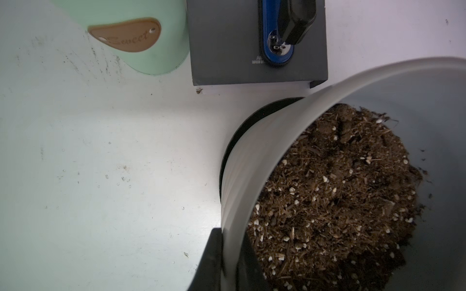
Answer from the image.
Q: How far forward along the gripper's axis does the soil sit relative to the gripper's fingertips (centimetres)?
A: The soil: 3.8 centimeters.
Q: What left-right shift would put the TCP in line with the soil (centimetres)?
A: Probably 9.2 centimeters to the right.
